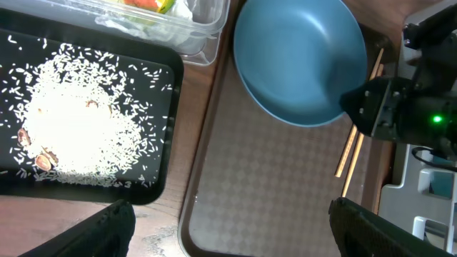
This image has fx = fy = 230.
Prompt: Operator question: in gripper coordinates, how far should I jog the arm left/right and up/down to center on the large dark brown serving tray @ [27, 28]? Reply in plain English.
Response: The sideways and vertical offset from the gripper's axis to the large dark brown serving tray @ [27, 28] is 23.5 centimetres left and 6.0 centimetres up.

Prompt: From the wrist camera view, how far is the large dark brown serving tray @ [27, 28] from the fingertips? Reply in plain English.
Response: From the end effector fingertips to the large dark brown serving tray @ [27, 28] it is 32.7 centimetres.

